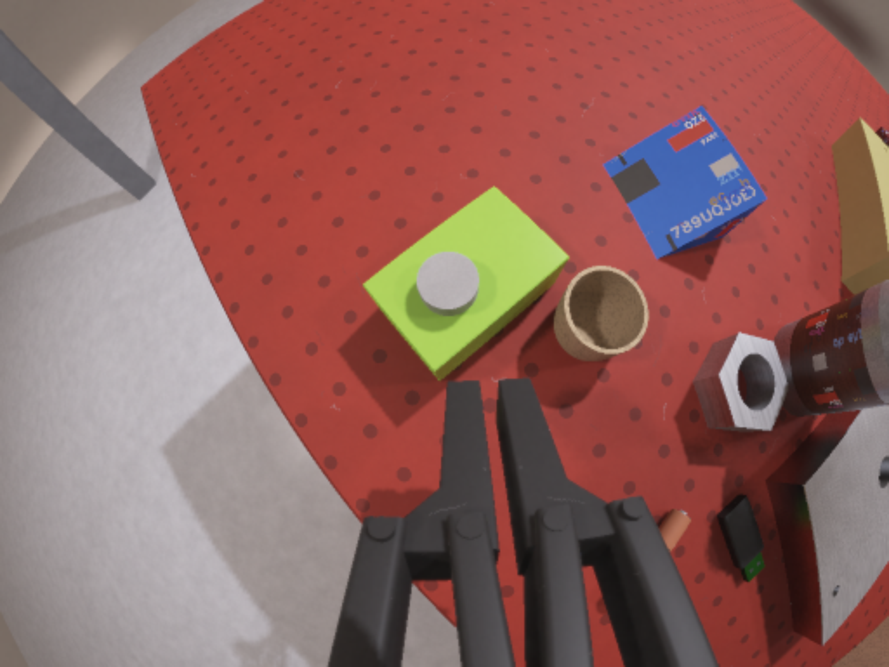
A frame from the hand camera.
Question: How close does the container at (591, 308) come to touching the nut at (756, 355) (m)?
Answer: 0.04

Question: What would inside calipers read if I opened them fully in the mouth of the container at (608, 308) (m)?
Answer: 0.03

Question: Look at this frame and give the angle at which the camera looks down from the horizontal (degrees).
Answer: 76

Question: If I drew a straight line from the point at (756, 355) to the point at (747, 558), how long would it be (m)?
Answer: 0.09

